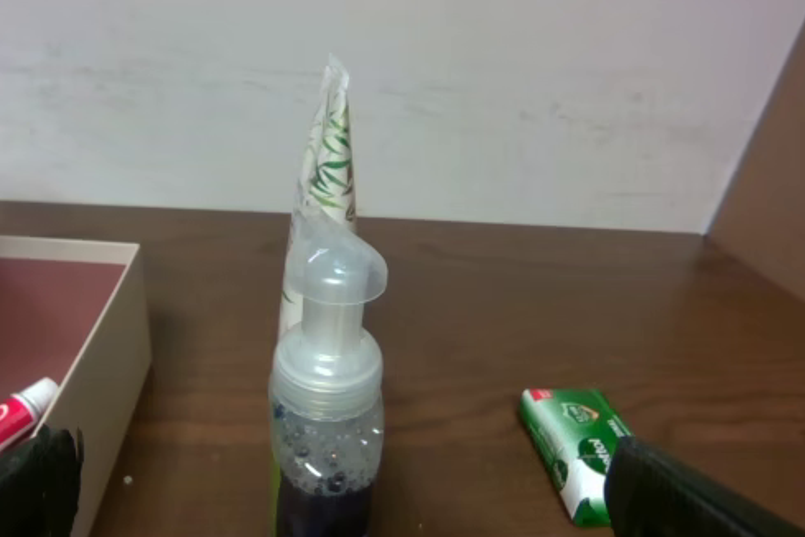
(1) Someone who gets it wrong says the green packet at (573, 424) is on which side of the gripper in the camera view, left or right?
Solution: Left
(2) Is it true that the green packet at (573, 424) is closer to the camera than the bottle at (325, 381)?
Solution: No
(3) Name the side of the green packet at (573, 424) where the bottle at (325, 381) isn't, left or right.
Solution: Right
